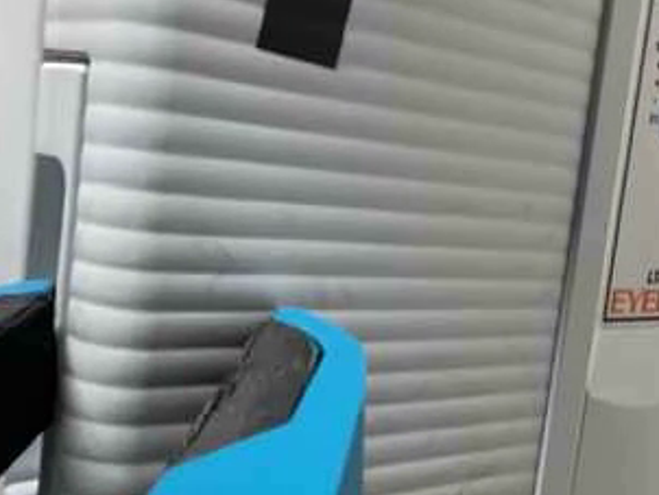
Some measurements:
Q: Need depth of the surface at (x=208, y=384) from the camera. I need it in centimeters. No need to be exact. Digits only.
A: 19
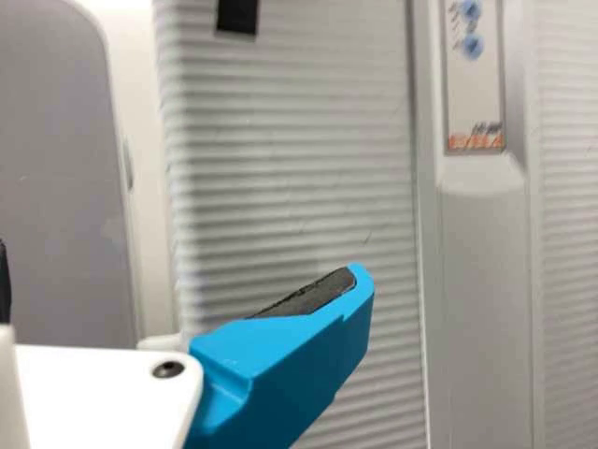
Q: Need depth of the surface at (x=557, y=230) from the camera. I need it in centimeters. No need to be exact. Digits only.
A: 25
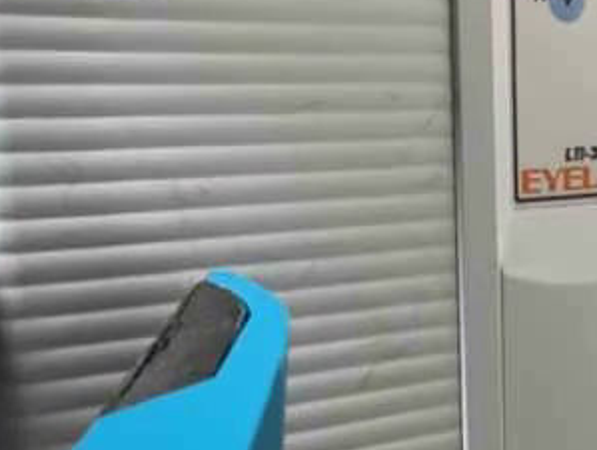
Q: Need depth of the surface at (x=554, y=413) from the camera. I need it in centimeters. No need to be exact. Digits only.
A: 25
